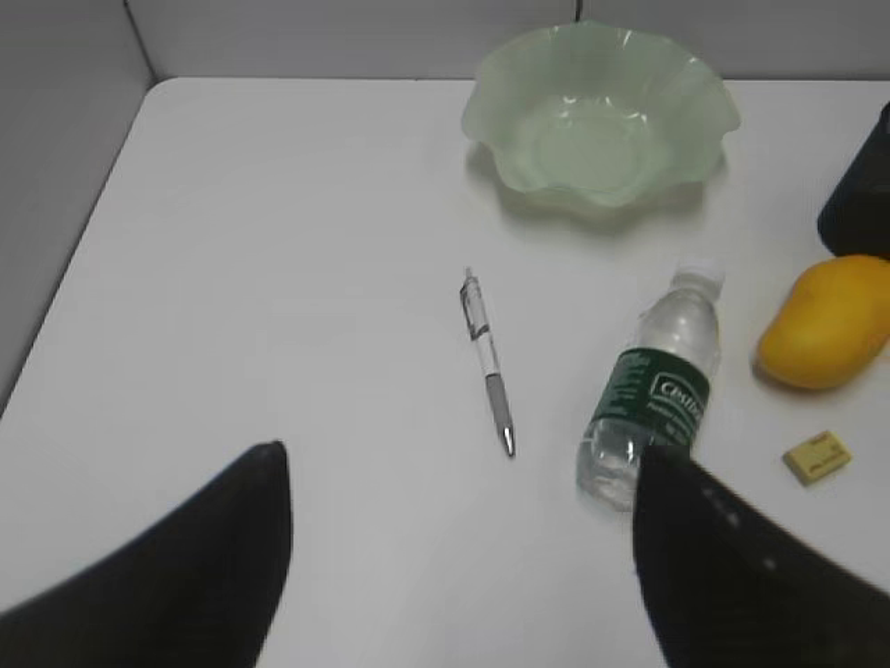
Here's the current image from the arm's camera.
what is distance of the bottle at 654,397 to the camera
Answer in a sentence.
That's 39.0 cm.
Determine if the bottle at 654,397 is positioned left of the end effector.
no
